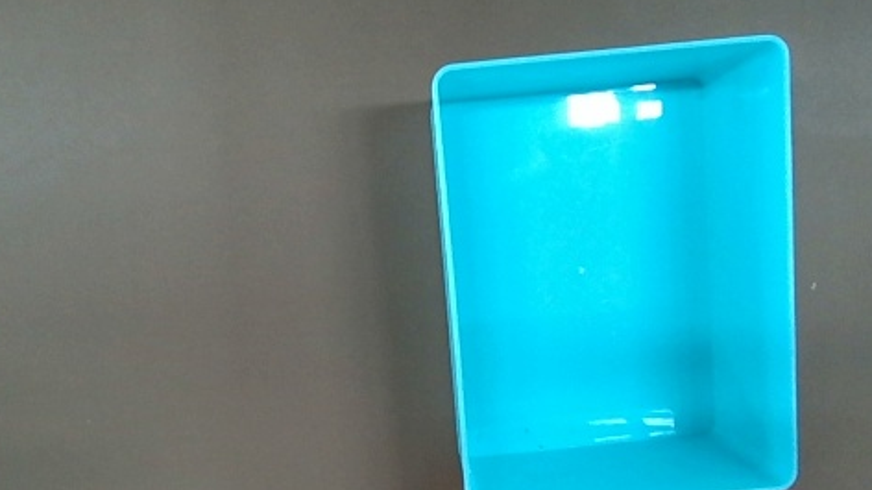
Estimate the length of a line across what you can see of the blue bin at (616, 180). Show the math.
Physical span ~ 25.1 cm
Opposite edges: (448, 293), (791, 265)
Span in the image = sqrt((791 - 448)**2 + (293 - 265)**2) = 344 px
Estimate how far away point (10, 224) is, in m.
0.59
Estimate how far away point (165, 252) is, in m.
0.59
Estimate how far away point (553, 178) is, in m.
0.59
